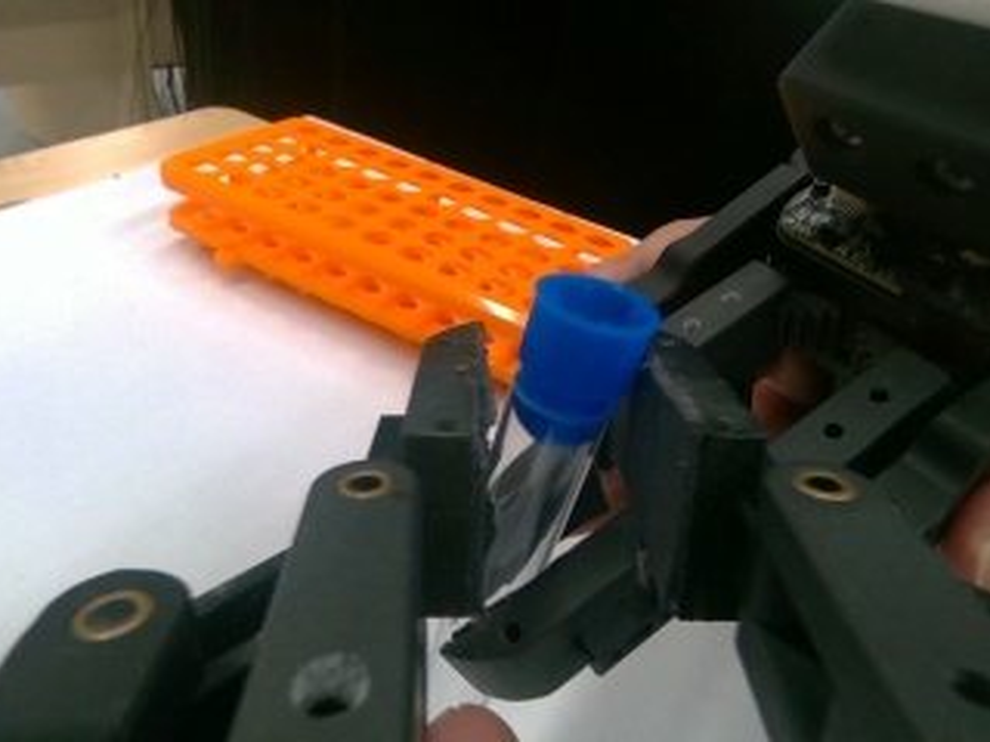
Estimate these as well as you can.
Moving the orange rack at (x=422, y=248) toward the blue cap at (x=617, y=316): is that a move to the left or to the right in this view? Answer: right
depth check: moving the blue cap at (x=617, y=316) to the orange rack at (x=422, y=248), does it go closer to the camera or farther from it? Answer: farther
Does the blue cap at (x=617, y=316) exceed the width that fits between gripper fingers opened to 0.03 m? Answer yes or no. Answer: no
